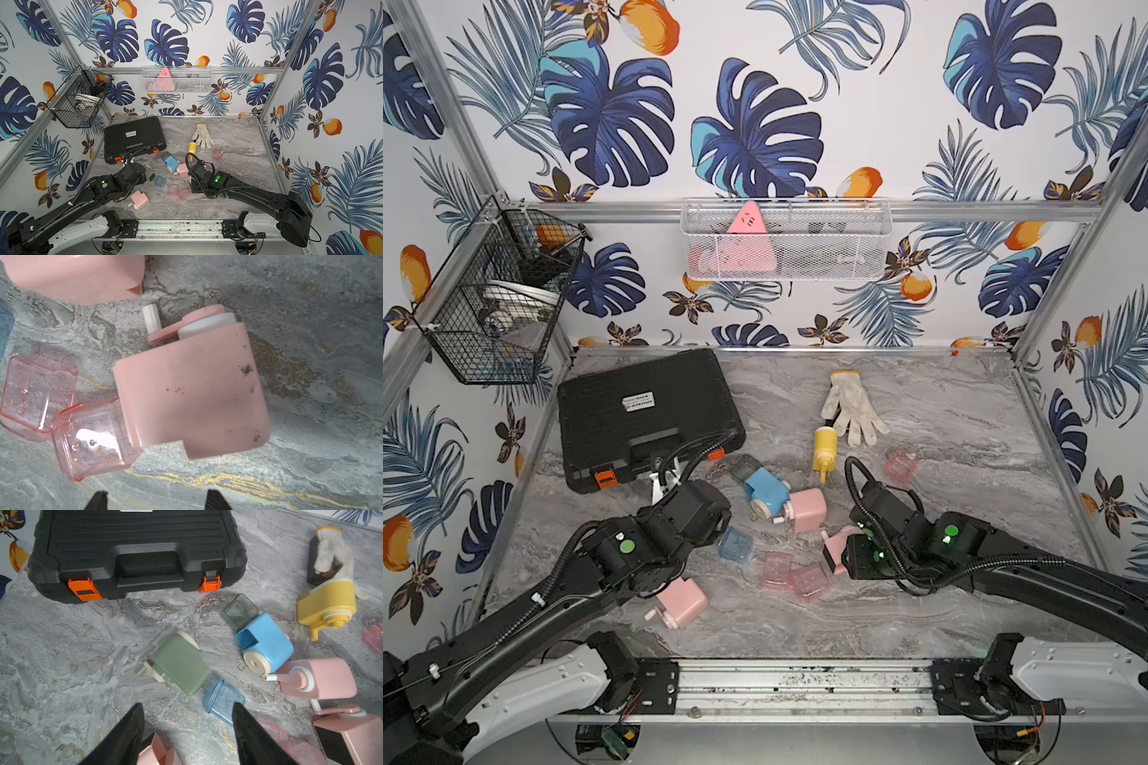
- gripper move toward the pink pencil sharpener at (191,394) (cm): right: 2, up: 3, forward: 4
